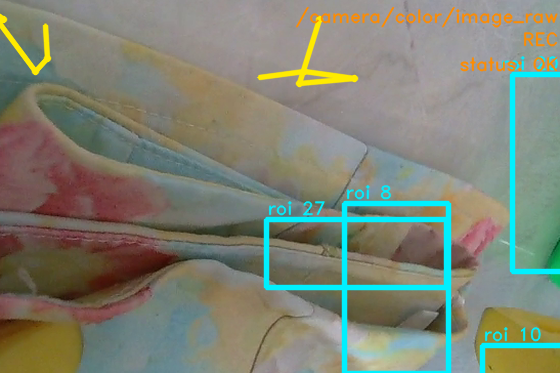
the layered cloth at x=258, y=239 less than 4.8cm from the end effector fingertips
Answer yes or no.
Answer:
yes
